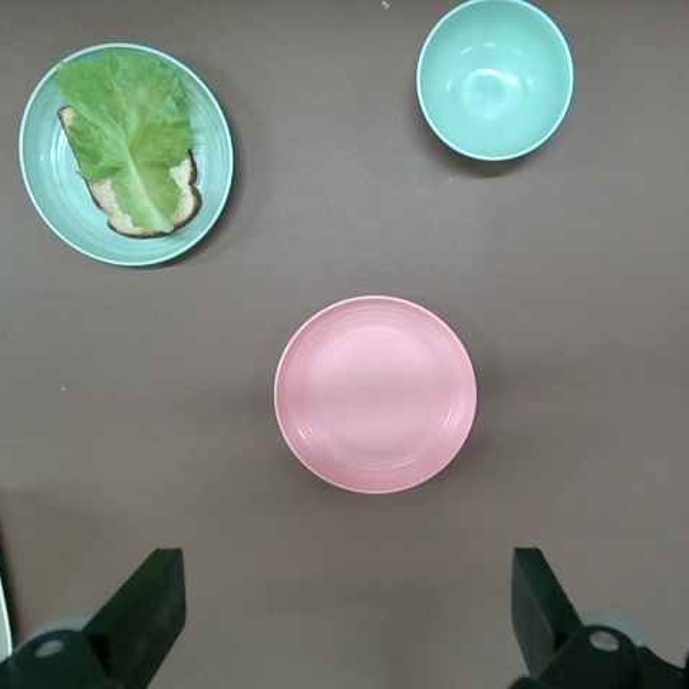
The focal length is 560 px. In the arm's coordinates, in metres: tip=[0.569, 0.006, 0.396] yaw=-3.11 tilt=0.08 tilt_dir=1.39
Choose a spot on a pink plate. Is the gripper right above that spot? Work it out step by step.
Pink plate: pixel (375, 383)
Where the gripper would land: (381, 344)
Error right in the picture ≈ -0.007 m
Error up in the picture ≈ -0.040 m
Picture right, in the arm's axes = (cos(yaw), sin(yaw)) = (cos(-3.11), sin(-3.11)) = (-1.000, -0.032)
Picture up, in the arm's axes = (-sin(yaw), cos(yaw)) = (0.032, -1.000)
Move = error right × picture right + error up × picture up = -0.007 × (-1.000, -0.032) + (-0.040) × (0.032, -1.000) = (0.006, 0.040) m
Target = tip + move = (0.569, 0.006) + (0.006, 0.040) = (0.575, 0.046) m
Distance to move = √(0.006² + 0.040²) = 0.040 m
Lined up (within 0.02 m)? 0.040 ≥ 0.02, so no
